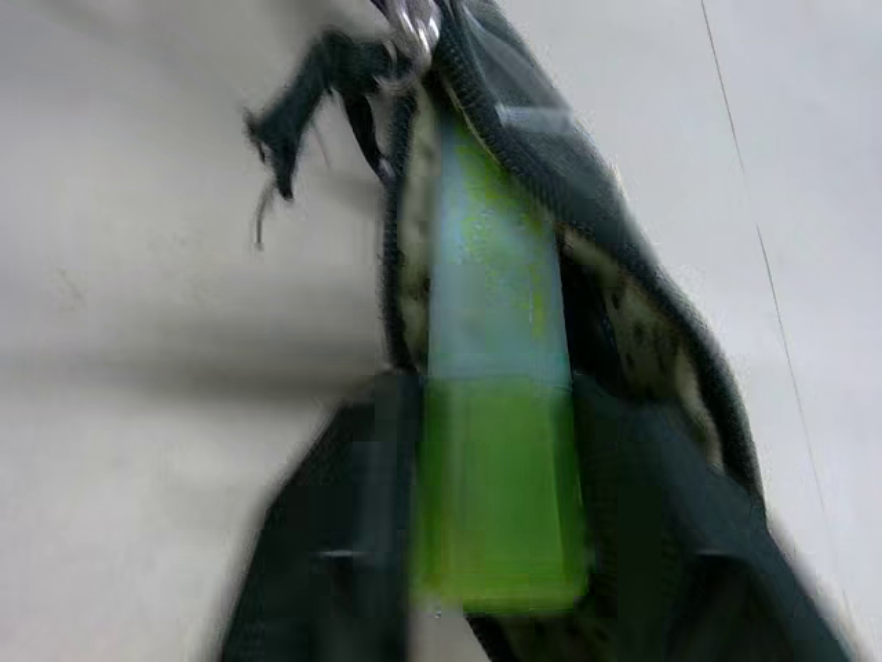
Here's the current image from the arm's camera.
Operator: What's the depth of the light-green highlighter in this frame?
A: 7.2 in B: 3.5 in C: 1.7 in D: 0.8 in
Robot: B
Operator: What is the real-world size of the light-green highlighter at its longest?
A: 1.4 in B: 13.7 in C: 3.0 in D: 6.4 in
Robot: C
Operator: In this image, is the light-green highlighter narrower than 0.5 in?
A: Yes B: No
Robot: B
